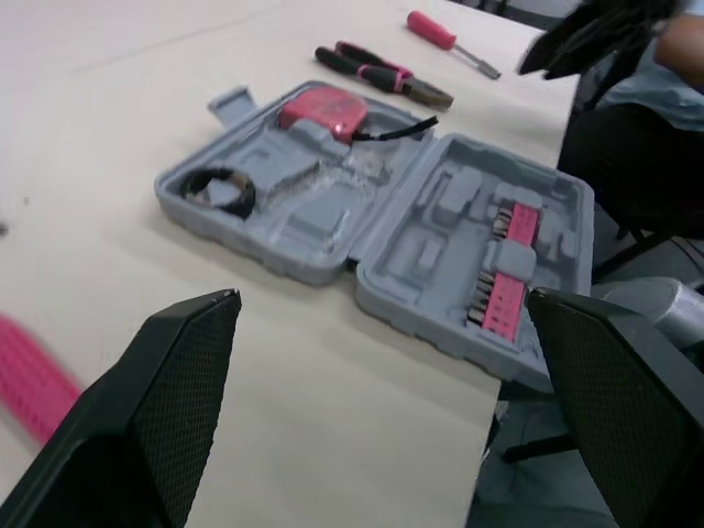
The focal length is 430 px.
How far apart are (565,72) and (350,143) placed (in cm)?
20.0

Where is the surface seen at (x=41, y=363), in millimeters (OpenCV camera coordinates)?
(-121, 39, 172)

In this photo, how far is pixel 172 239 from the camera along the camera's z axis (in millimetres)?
247

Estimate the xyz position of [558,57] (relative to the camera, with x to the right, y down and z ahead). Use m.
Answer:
(0.178, -0.175, 0.361)

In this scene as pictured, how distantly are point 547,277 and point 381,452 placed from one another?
6.00 inches

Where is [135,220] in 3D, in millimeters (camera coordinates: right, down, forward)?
(-123, -26, 254)

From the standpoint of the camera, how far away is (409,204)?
0.915 feet

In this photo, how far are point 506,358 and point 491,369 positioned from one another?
0.012m

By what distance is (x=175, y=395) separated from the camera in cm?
6.8

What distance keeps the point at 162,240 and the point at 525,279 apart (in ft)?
0.672

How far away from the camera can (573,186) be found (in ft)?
1.079

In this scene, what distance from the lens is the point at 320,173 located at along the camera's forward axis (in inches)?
11.92

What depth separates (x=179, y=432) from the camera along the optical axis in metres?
0.070

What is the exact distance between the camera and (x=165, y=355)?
0.067 meters

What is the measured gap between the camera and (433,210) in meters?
0.285

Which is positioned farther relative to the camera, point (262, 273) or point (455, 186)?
point (455, 186)

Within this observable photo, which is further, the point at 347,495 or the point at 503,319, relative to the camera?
the point at 503,319

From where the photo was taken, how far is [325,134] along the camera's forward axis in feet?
1.065

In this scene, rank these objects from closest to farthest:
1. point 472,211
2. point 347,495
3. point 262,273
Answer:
point 347,495, point 262,273, point 472,211

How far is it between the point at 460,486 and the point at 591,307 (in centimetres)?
12.6

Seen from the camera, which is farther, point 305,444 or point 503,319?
point 503,319

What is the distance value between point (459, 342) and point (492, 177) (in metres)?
0.183

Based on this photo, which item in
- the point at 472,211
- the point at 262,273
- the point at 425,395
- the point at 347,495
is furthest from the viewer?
the point at 472,211
